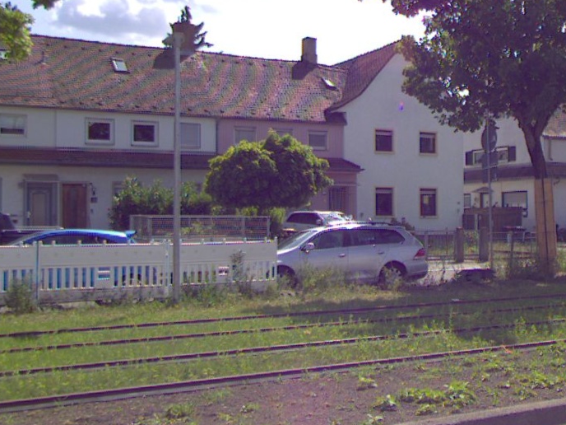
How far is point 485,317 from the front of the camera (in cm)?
1120

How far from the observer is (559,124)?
142 ft

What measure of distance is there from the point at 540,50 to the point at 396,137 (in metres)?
22.0

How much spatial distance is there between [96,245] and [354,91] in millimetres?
24660

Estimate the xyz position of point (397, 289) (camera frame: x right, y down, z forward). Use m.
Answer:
(2.19, 1.40, 15.21)

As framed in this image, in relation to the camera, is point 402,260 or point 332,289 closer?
point 332,289

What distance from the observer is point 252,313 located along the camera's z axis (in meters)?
12.3

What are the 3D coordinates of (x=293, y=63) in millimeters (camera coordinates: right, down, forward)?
(599, -7092, 40259)

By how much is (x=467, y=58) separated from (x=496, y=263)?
534cm

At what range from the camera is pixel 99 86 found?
33.6 m

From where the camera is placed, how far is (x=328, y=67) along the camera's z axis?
4132cm

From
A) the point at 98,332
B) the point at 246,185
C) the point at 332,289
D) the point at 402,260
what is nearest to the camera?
the point at 98,332

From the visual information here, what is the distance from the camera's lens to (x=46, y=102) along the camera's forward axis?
31990 mm

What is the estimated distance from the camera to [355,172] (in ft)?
123

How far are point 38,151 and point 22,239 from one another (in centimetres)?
1810

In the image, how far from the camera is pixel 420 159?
38.9 metres

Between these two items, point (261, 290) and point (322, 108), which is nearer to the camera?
point (261, 290)

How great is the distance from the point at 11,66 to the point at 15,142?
364 centimetres

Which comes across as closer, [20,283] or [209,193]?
[20,283]

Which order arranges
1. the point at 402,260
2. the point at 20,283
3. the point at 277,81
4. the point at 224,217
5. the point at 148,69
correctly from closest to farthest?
the point at 20,283 < the point at 402,260 < the point at 224,217 < the point at 148,69 < the point at 277,81

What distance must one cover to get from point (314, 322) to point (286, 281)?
4.76 metres

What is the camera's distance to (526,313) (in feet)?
38.1

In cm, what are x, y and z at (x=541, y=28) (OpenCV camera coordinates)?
(593, -405, 1796)
